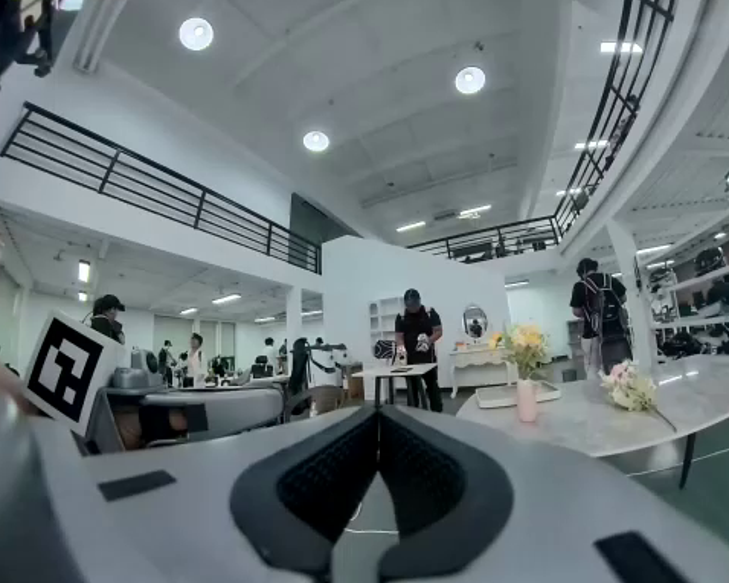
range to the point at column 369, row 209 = 7.57 m
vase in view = yep
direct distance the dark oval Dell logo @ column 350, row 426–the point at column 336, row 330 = not in this picture
